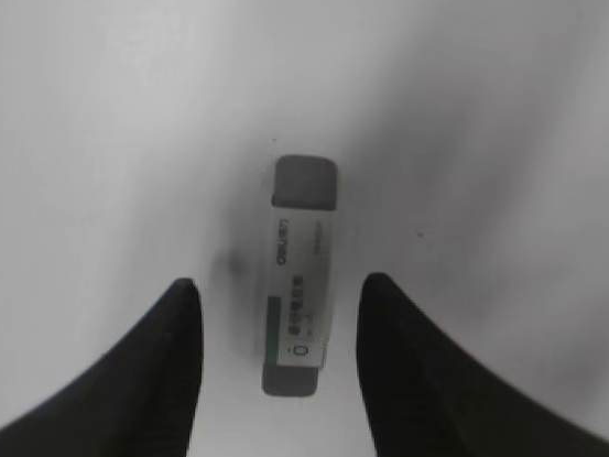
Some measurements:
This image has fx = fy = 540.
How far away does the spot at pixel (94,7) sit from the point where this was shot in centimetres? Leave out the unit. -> 11.6
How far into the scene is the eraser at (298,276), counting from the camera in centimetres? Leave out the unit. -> 13.2
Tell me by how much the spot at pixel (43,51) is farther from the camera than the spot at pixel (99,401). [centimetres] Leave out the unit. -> 4.5
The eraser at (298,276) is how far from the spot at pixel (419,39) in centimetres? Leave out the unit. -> 6.2
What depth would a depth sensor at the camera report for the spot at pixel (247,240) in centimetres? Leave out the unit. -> 13.9
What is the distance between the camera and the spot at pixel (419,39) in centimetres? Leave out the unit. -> 12.0
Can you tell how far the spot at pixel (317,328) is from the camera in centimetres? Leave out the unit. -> 13.9
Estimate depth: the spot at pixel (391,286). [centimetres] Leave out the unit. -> 11.4
